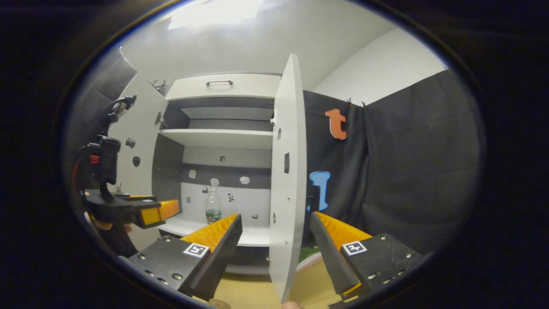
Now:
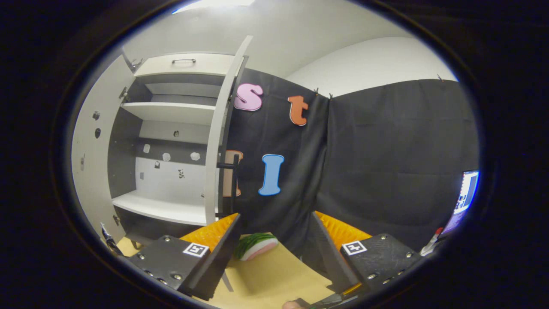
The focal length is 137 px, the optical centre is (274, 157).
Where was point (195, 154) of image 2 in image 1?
[244, 178]
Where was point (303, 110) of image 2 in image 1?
[342, 123]
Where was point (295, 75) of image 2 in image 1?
[322, 87]
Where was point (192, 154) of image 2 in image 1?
[241, 178]
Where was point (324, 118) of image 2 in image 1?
[363, 129]
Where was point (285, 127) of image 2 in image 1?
[328, 142]
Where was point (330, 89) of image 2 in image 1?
[362, 96]
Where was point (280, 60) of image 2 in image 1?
[303, 73]
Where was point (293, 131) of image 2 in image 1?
[336, 146]
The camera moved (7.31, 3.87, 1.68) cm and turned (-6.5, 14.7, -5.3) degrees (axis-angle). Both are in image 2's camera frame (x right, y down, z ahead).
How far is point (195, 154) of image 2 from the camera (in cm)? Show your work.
Same point in image 1: (244, 178)
Lens distortion: too large to triangulate
Depth ≈ 61.2 cm
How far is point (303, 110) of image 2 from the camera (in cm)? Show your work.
Same point in image 1: (342, 123)
Lens distortion: too large to triangulate
Depth ≈ 96.1 cm
